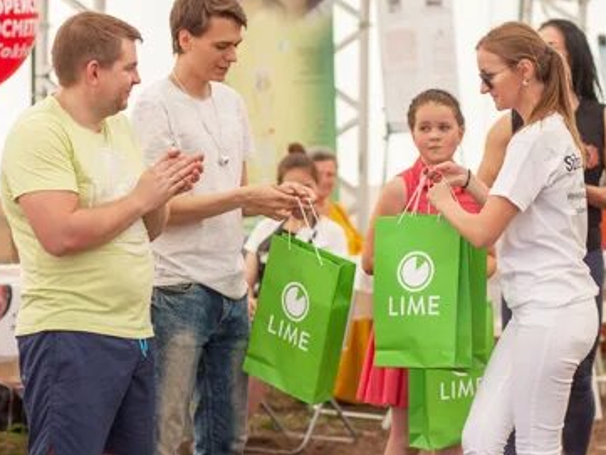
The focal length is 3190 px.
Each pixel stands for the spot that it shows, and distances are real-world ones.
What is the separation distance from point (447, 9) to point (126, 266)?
1204cm

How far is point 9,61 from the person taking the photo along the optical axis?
39.5 feet

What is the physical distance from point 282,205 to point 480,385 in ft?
2.17

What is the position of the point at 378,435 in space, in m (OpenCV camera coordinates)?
(0.33, 0.90, 13.75)

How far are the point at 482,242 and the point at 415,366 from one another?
595mm

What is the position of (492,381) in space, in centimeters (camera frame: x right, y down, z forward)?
(46, 37, 774)

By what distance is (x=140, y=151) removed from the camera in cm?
739

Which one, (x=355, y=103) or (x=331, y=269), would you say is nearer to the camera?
(x=331, y=269)

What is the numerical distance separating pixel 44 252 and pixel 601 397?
898cm

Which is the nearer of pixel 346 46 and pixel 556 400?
pixel 556 400

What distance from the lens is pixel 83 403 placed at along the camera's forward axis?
6984 mm

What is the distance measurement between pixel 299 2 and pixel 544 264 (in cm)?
1041

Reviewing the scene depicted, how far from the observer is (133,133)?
7463 mm

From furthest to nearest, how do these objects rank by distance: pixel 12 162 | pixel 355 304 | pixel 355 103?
pixel 355 103, pixel 355 304, pixel 12 162

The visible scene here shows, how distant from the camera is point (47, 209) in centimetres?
683

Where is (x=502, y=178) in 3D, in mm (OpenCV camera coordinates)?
(470, -114, 7505)

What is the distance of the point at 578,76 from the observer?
9.65 metres

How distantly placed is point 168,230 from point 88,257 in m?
0.82

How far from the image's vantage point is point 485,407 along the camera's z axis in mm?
7748

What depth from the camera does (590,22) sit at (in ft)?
74.2

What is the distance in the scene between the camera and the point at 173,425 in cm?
782

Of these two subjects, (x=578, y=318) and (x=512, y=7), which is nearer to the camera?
(x=578, y=318)

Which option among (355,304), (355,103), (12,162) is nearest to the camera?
(12,162)
